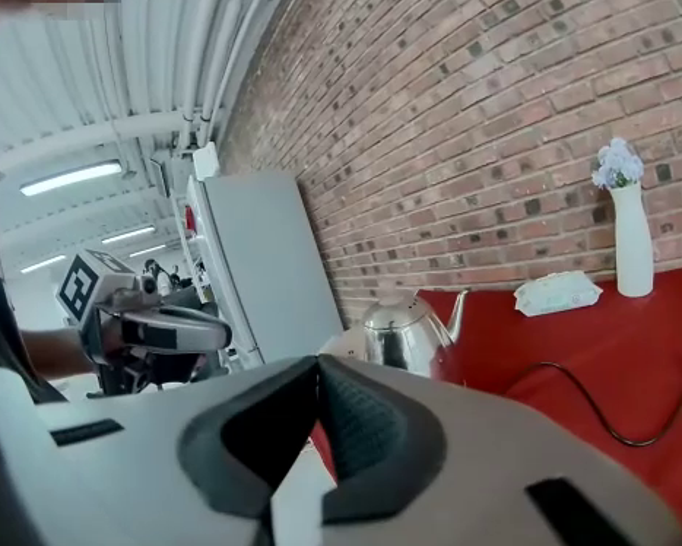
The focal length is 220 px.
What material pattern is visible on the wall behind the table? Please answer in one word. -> Brick
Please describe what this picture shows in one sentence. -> A wrist or hand-held gripper camera views a red-covered surface holding a shiny metal kettle, a white packet and a white vase of pale blue flowers against a brick wall, with another gripper device and a tall grey cabinet-like appliance to the left.
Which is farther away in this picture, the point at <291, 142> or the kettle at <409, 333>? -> The point at <291, 142>
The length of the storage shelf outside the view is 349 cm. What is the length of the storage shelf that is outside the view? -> The storage shelf is 349 cm long.
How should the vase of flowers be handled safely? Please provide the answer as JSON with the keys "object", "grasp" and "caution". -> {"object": "white vase with flowers", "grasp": "hold gently around the body of the vase", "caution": "keep it upright and avoid crushing the flowers"}
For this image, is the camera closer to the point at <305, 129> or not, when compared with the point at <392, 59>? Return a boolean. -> False
